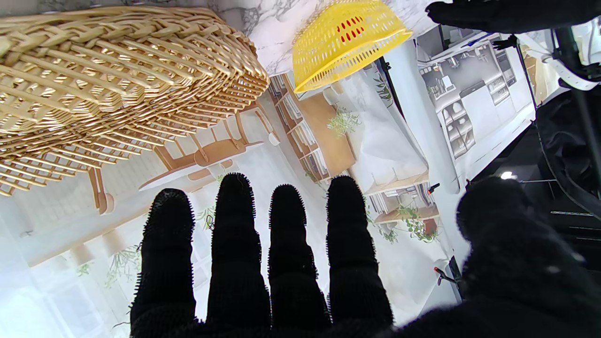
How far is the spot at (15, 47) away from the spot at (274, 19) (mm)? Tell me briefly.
The distance from the spot at (15, 47) to the spot at (274, 19) is 239 mm.
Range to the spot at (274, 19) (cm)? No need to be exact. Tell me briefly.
The range from the camera to the spot at (274, 19) is 30 cm.
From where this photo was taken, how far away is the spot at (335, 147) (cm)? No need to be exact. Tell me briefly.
The camera sees the spot at (335, 147) at a depth of 109 cm.
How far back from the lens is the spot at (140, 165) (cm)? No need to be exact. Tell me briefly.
Relative to the camera, the spot at (140, 165) sits at a depth of 62 cm.
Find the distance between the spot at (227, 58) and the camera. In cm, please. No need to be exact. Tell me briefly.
The spot at (227, 58) sits 20 cm from the camera.
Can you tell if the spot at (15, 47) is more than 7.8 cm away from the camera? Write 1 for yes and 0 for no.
1
